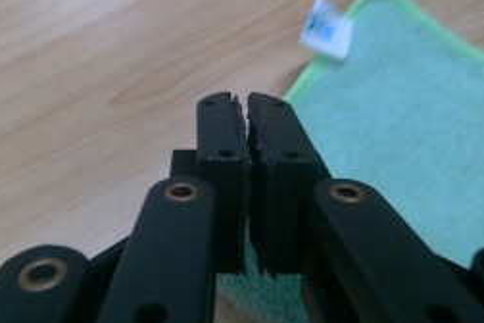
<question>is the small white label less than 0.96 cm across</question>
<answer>No</answer>
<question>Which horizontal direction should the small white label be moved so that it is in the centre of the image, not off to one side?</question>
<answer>left</answer>
